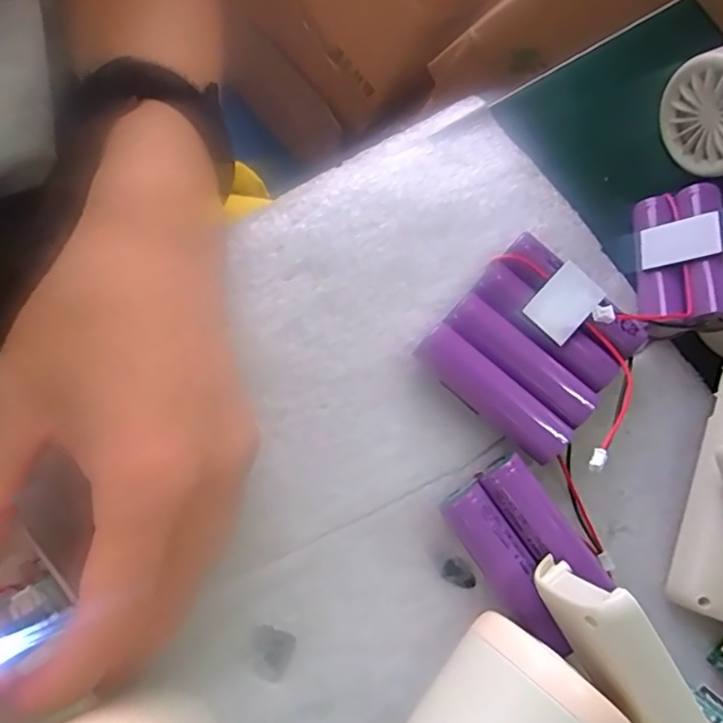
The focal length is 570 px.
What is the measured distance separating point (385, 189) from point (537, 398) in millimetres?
112

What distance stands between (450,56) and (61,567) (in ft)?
1.960

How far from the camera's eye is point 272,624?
207 millimetres

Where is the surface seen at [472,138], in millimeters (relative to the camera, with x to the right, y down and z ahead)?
(52, -105, 269)

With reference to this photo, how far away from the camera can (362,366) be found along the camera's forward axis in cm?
23.1

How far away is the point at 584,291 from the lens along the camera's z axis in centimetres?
23.0

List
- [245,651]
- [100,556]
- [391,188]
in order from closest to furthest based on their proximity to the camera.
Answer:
[100,556] < [245,651] < [391,188]

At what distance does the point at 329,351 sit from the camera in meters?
0.230

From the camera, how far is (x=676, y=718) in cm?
16.3

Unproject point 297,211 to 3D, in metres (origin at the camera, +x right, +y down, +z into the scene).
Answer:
(-0.028, -0.064, 0.244)

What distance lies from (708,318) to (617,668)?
5.51 inches

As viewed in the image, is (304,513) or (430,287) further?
(430,287)

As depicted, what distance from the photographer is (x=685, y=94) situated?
0.269 metres

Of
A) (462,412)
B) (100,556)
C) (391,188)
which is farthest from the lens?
(391,188)

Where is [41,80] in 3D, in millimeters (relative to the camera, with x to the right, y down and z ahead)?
(-140, -123, 250)

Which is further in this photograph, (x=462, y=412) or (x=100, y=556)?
(x=462, y=412)

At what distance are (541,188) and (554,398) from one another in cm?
10.5

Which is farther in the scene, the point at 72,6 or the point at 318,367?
the point at 72,6

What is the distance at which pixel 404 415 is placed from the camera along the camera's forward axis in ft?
0.745

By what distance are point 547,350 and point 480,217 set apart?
71mm

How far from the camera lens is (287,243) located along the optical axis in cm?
23.8

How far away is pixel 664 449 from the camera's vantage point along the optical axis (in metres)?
0.240

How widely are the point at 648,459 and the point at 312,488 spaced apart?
140 millimetres
